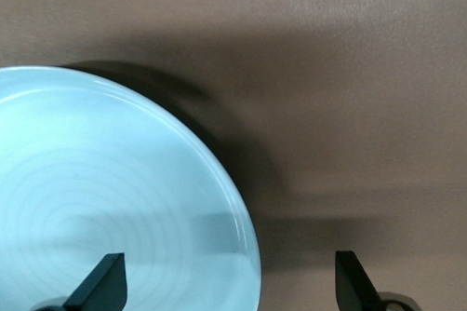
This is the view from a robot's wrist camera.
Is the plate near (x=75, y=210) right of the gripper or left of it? left
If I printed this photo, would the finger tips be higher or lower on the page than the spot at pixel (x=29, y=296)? higher
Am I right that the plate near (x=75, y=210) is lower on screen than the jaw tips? no
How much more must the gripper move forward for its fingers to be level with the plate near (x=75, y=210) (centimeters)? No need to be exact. about 2 centimeters
